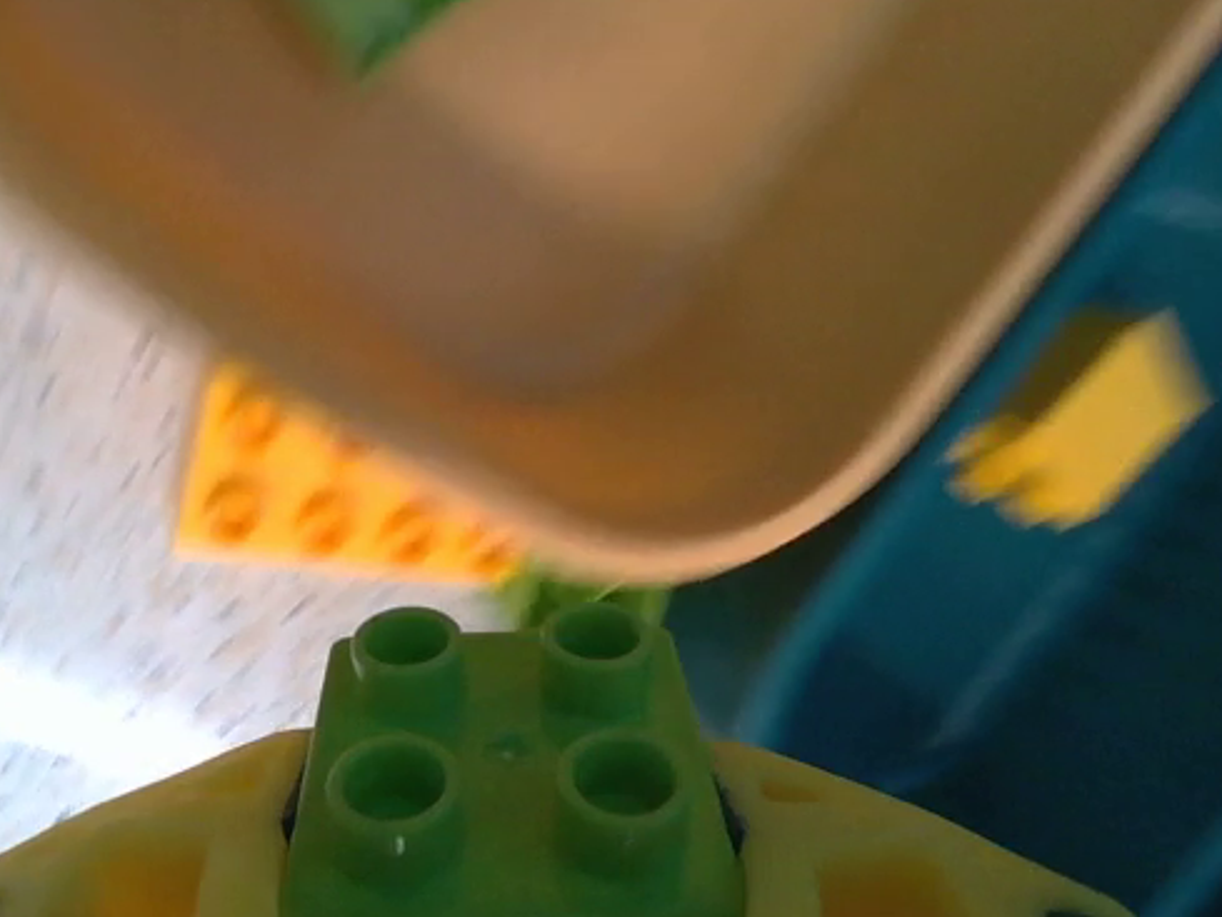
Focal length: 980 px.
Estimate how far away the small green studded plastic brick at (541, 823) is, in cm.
7.1
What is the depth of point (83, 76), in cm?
15.1
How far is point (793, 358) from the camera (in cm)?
17.1
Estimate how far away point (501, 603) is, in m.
0.190
